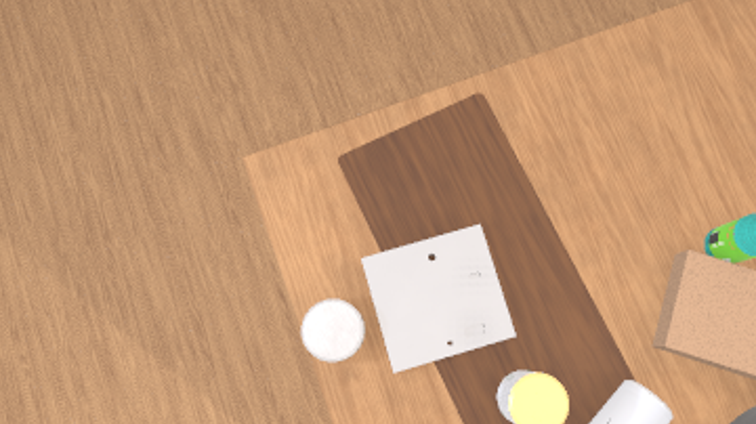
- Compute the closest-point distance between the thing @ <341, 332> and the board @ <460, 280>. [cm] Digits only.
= 2.0
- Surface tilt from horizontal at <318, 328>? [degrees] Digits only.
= 0
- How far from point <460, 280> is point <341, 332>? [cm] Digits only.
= 18.2
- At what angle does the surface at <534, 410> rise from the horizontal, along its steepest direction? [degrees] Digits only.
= 0
